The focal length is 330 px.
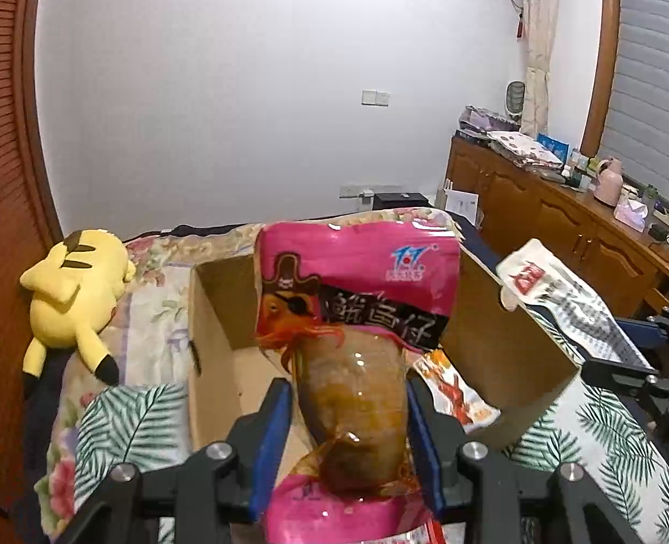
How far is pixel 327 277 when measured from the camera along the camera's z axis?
111 mm

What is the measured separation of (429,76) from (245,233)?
1538mm

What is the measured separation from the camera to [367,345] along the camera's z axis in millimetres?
103

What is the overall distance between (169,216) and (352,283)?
6.665 feet

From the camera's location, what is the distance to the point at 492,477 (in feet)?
0.20

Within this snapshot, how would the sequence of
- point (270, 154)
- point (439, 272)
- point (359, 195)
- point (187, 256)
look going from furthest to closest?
point (359, 195) > point (270, 154) > point (187, 256) > point (439, 272)

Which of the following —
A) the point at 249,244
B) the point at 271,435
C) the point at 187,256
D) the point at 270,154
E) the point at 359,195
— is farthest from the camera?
the point at 359,195

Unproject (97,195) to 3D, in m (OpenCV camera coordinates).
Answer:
(-1.419, -0.486, 1.586)

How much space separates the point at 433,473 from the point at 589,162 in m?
2.04

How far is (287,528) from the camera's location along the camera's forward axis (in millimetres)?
82

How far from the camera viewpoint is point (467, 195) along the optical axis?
1.96m

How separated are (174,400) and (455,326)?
347mm

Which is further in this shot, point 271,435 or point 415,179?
point 415,179

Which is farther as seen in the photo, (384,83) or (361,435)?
(384,83)

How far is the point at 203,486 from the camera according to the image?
6.0cm

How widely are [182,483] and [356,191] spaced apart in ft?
7.10

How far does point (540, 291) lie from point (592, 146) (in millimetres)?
1961

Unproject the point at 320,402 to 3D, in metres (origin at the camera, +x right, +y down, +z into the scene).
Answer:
(-0.004, 0.039, 0.095)

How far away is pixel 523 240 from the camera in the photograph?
160.9 centimetres

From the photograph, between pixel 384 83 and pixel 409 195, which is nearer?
pixel 384 83

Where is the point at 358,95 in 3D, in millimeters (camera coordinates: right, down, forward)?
(132, -1044, 1764)

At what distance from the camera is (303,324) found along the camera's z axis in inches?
4.48

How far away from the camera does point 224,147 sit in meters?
1.72
